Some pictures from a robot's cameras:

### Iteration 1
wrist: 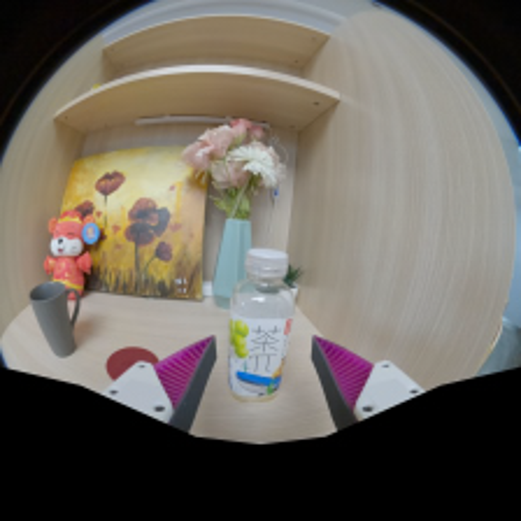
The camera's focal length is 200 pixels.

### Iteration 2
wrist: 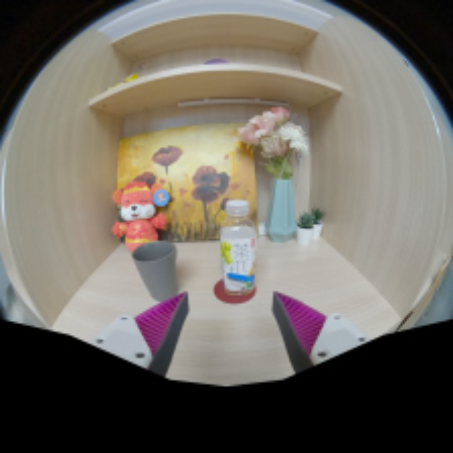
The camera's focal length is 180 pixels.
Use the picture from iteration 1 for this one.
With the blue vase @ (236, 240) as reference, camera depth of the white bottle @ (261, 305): closer.
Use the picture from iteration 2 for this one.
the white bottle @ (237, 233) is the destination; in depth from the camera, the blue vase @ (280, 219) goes closer
